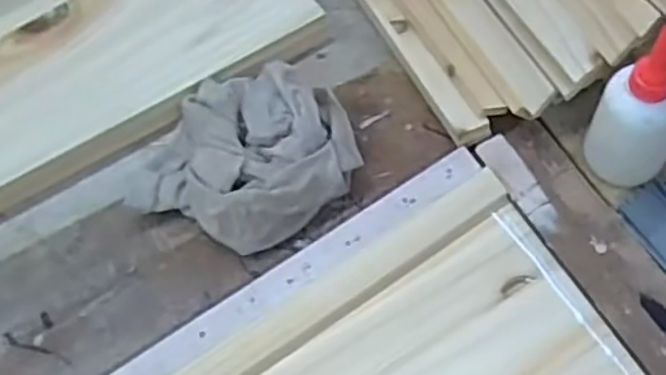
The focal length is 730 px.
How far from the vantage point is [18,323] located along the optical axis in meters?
0.557

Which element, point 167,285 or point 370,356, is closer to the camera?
point 370,356

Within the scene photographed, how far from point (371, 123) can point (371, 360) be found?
0.197 m

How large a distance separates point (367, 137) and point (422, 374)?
0.198 meters

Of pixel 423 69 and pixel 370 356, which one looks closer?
pixel 370 356

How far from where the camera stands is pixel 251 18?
0.643 meters

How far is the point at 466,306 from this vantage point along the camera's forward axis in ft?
1.641

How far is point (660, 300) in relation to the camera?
0.492 m

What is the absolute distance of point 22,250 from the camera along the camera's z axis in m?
0.579

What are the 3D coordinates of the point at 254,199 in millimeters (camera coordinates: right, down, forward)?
(-52, 9, 522)

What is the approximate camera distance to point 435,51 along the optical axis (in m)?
0.591

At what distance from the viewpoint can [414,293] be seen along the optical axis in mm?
508

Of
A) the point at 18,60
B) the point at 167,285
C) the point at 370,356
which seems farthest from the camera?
the point at 18,60

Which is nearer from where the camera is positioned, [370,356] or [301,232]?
[370,356]

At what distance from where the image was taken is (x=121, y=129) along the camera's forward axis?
2.107ft

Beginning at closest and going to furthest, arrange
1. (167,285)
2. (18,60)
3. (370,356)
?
(370,356) → (167,285) → (18,60)

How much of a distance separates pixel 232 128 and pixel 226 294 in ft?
0.393

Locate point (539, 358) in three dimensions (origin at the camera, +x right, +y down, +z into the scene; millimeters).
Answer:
(142, 117, 477)

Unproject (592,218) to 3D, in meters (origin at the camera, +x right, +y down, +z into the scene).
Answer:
(0.198, 0.023, 0.527)

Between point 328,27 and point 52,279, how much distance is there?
0.295 meters

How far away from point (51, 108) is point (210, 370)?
0.279 meters

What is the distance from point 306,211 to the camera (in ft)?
1.809

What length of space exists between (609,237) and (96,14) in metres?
0.464
